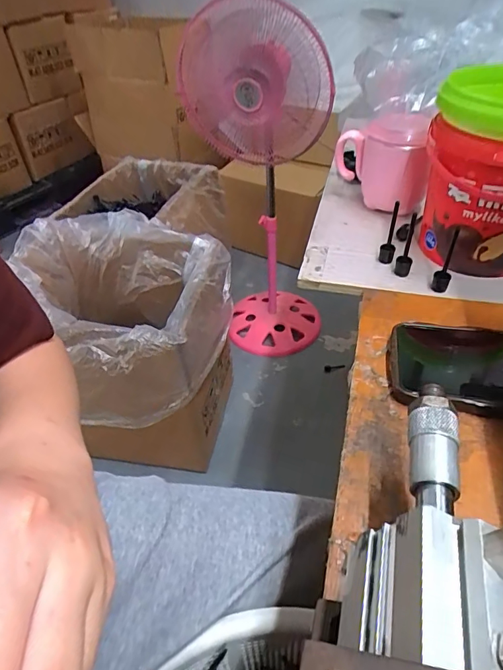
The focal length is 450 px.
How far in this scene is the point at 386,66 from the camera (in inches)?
22.05

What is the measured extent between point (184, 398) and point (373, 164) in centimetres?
54.0

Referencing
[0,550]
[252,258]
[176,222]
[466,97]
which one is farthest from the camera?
[252,258]

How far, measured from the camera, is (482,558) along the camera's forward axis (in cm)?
15.1

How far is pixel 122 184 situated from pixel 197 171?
24.5 centimetres

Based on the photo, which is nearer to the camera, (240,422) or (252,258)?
(240,422)

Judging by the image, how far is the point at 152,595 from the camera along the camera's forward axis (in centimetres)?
36.6

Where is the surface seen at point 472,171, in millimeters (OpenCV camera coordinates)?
(183, -135, 366)

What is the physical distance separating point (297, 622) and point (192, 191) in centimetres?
108.5

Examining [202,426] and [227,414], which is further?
[227,414]

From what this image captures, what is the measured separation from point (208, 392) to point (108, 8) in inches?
84.47

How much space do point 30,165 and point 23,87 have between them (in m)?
0.328

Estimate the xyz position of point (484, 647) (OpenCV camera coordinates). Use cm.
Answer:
(7.0, 9.4, 13.3)

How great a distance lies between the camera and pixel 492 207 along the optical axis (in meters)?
0.378

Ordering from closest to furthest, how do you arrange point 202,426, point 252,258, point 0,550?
point 0,550
point 202,426
point 252,258

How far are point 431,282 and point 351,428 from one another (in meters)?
0.187

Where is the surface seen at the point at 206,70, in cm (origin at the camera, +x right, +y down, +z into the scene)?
(-9.6, -56.6, 95.3)

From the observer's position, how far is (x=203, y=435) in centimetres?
102.0

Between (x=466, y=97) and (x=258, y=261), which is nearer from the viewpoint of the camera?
(x=466, y=97)

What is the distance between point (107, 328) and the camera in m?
0.773

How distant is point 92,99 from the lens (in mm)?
1772

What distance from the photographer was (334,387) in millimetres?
1257

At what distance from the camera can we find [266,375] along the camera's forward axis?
1.306 metres
